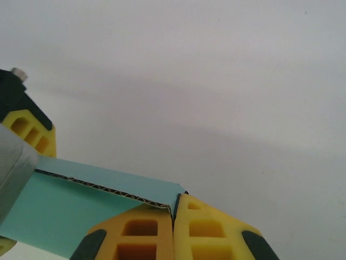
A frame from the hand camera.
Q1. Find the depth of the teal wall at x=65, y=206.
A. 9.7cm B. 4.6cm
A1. A. 9.7cm

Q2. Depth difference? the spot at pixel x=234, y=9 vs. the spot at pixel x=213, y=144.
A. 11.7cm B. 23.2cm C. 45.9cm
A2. A. 11.7cm

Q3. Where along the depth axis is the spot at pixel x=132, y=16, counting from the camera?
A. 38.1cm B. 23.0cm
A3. A. 38.1cm

